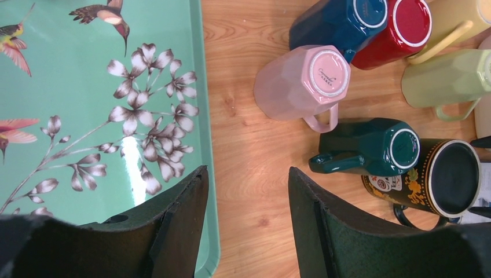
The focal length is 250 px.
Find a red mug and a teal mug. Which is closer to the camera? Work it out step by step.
Red mug: pixel (399, 41), depth ≈ 32.2 cm
Teal mug: pixel (370, 146), depth ≈ 28.6 cm
Compare the depths: 28.6 < 32.2
Answer: teal mug
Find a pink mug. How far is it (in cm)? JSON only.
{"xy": [302, 81], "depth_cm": 24.8}
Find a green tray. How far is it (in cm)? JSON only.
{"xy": [106, 133], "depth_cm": 28.2}
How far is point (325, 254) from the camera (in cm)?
7.7
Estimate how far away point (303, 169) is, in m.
0.37
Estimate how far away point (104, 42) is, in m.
0.28
